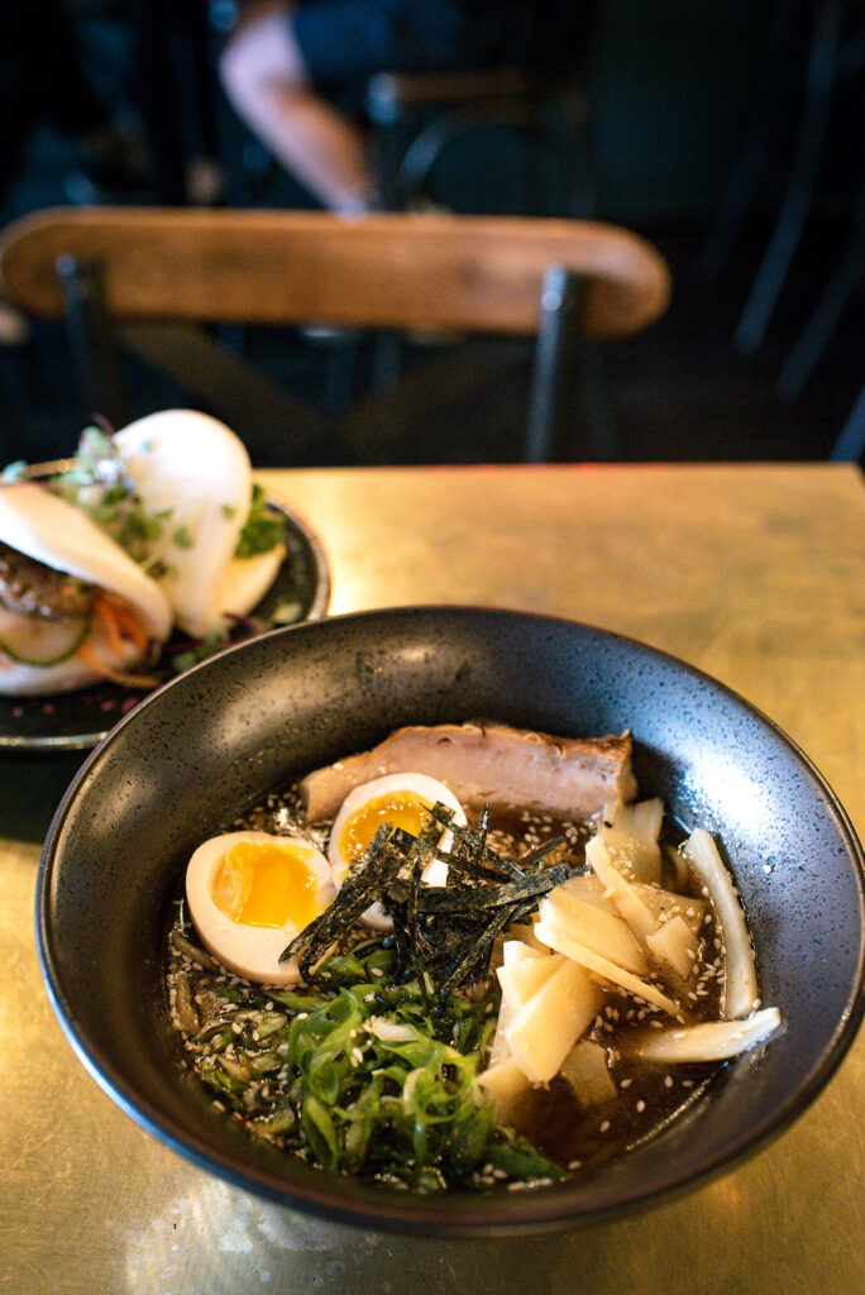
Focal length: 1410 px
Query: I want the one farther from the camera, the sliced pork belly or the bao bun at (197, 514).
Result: bao bun
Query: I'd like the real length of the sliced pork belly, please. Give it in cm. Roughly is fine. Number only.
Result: 9
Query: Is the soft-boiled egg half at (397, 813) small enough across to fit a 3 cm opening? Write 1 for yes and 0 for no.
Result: 0
